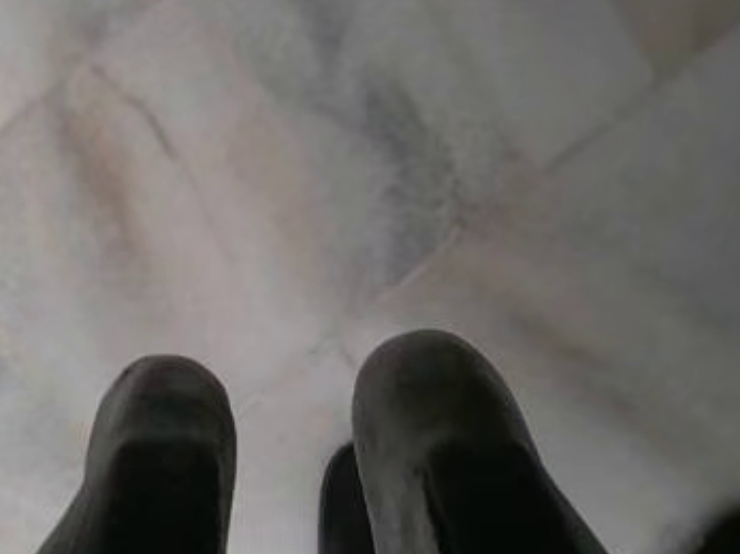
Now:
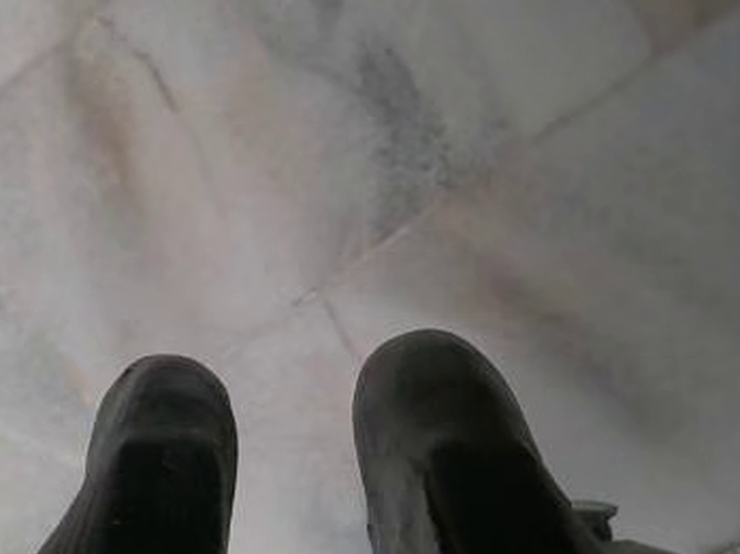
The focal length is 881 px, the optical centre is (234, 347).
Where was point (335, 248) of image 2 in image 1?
[350, 291]
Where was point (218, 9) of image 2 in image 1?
[213, 51]
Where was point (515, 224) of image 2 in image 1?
[529, 258]
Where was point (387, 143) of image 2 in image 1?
[395, 182]
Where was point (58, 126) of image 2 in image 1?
[53, 180]
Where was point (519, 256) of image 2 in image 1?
[535, 290]
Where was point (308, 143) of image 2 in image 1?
[315, 186]
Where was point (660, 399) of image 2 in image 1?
[682, 425]
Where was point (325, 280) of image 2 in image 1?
[340, 324]
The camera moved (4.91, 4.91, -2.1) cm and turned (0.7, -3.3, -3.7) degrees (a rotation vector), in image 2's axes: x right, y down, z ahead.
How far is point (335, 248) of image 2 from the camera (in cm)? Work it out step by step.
In image 1: (350, 291)
Lens distortion: small
Corrected for the turn = (350, 291) rotated by (-0.7, 3.3, 3.7) degrees = (405, 311)
Shift in x = 405 − 335 = 70 px
Pixels from centre = 405 − 234 = 171 px
Depth = (focal length × move right − pixels from centre × move ahead) ÷ shift = (881 × 4.91 − 171 × (-2.1)) ÷ 70 = (4325.71 − (-359.1)) ÷ 70 = 4684.81 ÷ 70 = 66.9 cm
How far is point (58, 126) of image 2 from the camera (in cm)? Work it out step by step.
In image 1: (53, 180)
Lens distortion: small
Corrected for the turn = (53, 180) rotated by (-0.7, 3.3, 3.7) degrees = (116, 183)
Shift in x = 116 − 58 = 58 px
Pixels from centre = 116 − 234 = -118 px
Depth = (focal length × move right − pixels from centre × move ahead) ÷ shift = (881 × 4.91 − (-118) × (-2.1)) ÷ 58 = (4325.71 − 247.8) ÷ 58 = 4077.91 ÷ 58 = 70.3 cm
